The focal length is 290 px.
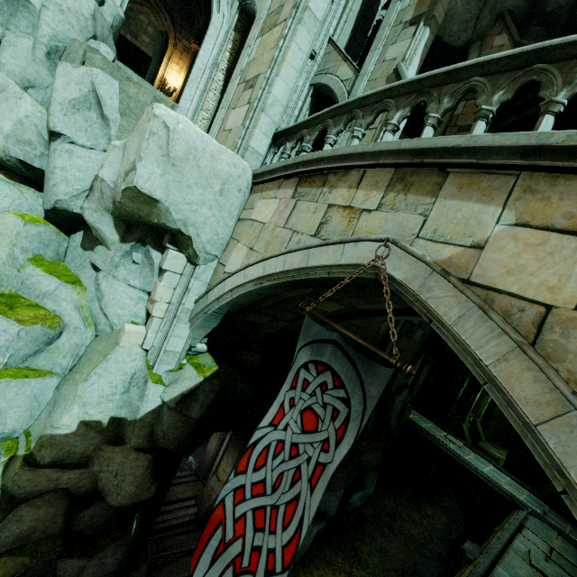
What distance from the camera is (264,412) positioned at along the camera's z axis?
8992mm

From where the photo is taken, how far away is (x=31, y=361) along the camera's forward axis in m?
7.21

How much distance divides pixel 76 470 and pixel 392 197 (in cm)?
887

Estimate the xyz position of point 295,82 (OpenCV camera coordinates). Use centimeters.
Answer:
(17, -507, 710)

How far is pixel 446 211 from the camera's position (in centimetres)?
344

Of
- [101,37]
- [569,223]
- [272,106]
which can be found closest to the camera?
[569,223]

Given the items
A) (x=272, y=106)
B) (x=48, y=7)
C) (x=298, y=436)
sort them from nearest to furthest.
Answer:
(x=298, y=436)
(x=272, y=106)
(x=48, y=7)

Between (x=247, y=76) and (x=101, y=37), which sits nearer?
(x=247, y=76)

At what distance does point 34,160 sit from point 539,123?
10.6 m

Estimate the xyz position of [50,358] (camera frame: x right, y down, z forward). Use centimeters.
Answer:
(-610, 179, 738)

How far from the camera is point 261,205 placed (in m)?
6.56

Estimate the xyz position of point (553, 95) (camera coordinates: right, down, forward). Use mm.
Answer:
(2898, -2118, 3160)

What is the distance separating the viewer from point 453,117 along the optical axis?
14.2m

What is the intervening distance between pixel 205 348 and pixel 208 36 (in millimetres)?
11393

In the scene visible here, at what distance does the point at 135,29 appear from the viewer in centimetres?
2053

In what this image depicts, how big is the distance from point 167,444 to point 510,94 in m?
9.24

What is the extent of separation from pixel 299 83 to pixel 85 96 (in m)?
9.75

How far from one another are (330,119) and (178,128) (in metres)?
3.00

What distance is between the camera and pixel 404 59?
955 centimetres

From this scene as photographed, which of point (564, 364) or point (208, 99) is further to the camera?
point (208, 99)

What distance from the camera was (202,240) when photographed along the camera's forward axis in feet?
21.7

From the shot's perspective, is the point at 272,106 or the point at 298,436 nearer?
the point at 298,436

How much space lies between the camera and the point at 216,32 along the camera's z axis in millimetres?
10656
